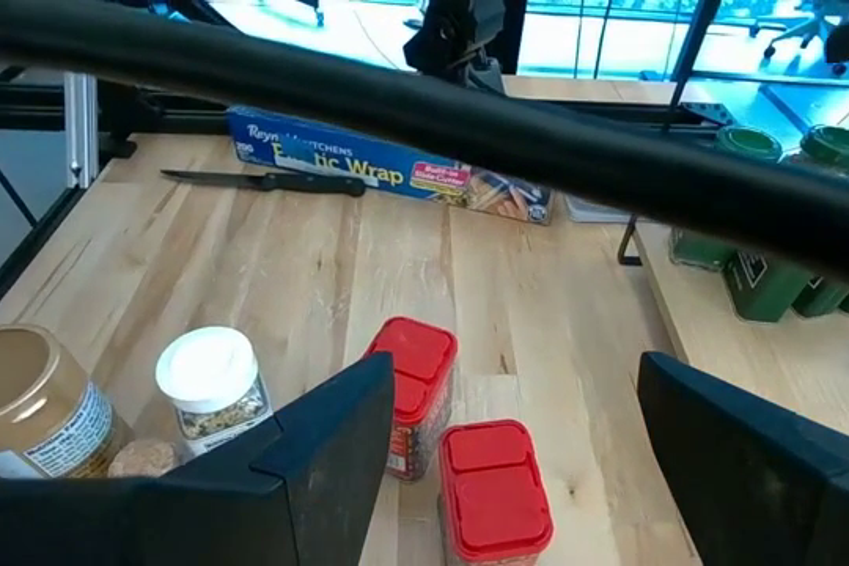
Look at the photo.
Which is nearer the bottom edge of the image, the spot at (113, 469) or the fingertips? the spot at (113, 469)
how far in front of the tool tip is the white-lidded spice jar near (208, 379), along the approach 11.7 cm
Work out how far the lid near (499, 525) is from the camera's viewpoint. 23.0 cm
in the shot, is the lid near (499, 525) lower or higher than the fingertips lower
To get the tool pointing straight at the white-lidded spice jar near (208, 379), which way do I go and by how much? 13.8 cm left, 7.3 cm down
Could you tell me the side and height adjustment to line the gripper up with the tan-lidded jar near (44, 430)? 21.2 cm left, 9.1 cm down
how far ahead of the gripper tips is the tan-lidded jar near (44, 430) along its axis 10.2 cm
